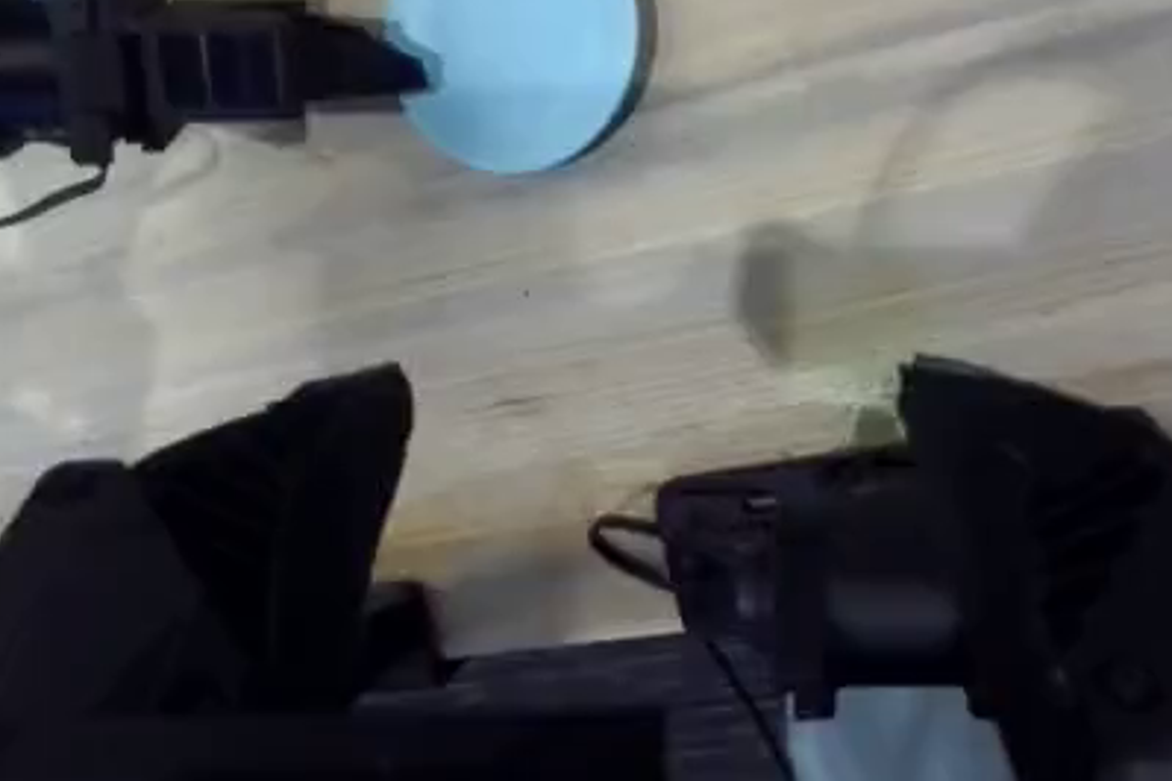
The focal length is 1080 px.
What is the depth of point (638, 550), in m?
0.465
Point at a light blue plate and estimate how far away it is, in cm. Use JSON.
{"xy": [512, 1], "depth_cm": 43.4}
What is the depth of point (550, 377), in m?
0.466
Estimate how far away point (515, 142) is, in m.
0.445
